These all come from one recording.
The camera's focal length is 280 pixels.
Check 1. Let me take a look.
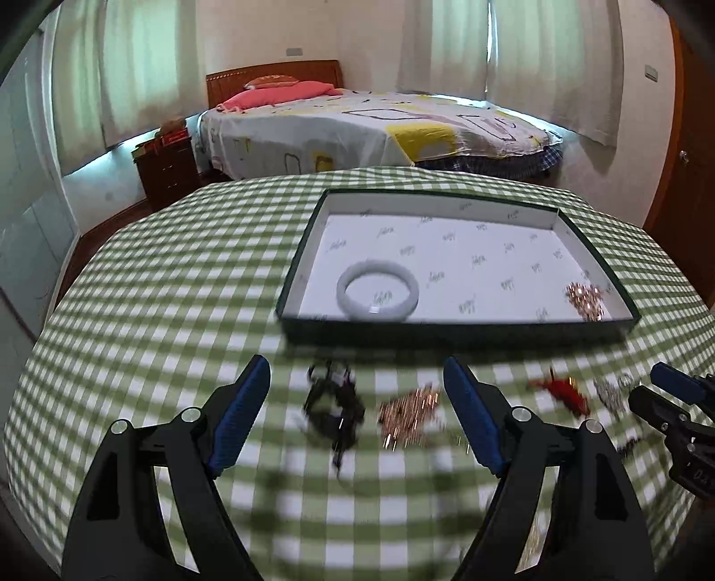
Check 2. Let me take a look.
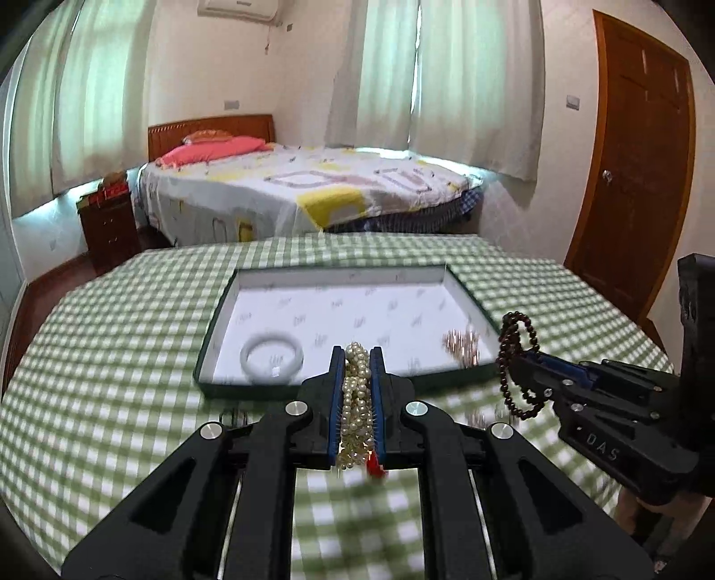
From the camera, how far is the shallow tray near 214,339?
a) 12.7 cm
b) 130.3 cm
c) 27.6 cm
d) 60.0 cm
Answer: c) 27.6 cm
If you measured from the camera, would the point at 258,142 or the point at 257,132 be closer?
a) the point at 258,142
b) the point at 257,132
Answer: a) the point at 258,142
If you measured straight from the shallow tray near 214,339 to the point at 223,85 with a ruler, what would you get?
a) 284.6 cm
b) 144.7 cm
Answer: a) 284.6 cm
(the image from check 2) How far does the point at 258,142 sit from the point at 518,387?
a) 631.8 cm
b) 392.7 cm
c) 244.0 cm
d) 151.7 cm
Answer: c) 244.0 cm
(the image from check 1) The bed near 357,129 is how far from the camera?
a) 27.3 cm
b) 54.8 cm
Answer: b) 54.8 cm
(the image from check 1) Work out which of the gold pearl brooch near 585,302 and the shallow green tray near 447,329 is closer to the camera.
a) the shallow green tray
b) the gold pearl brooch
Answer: a) the shallow green tray
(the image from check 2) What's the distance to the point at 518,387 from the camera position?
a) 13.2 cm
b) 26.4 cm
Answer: b) 26.4 cm
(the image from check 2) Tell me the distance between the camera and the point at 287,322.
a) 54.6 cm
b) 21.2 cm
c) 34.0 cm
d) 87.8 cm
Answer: c) 34.0 cm
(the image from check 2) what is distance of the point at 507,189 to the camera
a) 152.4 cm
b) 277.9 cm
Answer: a) 152.4 cm
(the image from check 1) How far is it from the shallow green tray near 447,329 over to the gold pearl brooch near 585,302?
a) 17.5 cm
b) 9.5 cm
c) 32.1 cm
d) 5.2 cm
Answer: a) 17.5 cm
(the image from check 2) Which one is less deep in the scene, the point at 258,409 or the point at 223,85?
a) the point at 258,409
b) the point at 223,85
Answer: a) the point at 258,409
